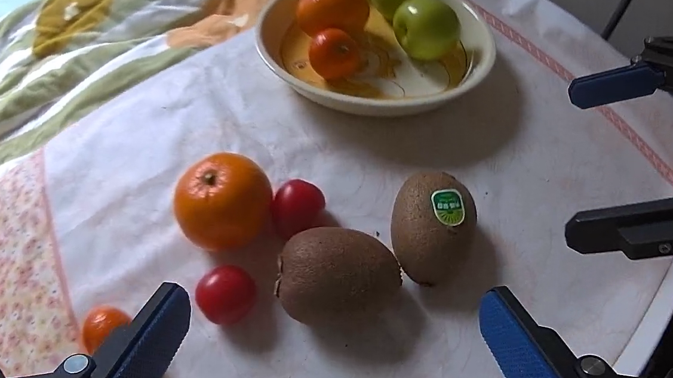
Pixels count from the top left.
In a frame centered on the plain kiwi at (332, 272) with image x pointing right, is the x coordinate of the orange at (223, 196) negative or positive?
Negative
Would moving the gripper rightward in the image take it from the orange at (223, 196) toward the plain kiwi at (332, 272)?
Yes
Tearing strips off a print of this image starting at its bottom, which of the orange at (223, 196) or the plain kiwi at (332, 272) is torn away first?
The plain kiwi
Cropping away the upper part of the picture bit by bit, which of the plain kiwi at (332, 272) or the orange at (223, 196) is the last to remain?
The plain kiwi
